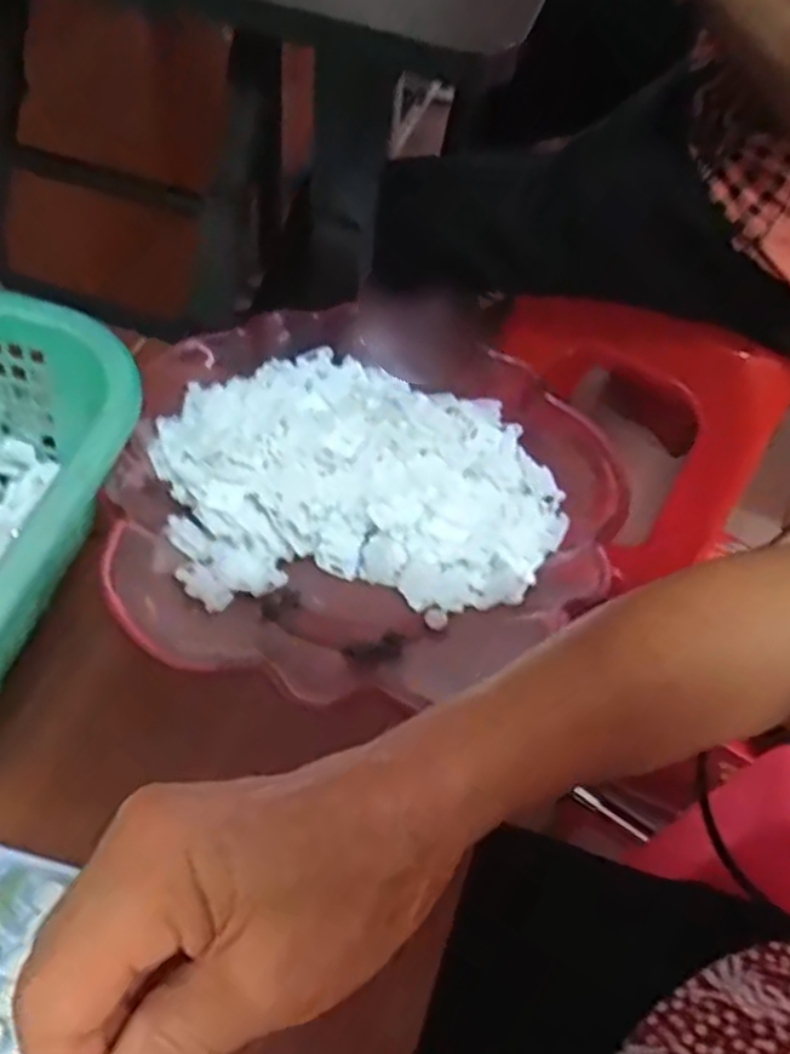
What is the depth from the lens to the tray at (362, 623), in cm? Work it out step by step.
Edge pixels: (106, 498), (628, 498)
Physical size parallel to the image plane ≈ 26.5 cm
Size in the image = 628 − 106 = 522 px
Focal length ≈ 830 px
Depth = focal length × physical size ÷ size in the image = 830 × 26.5 ÷ 522 = 42.1 cm
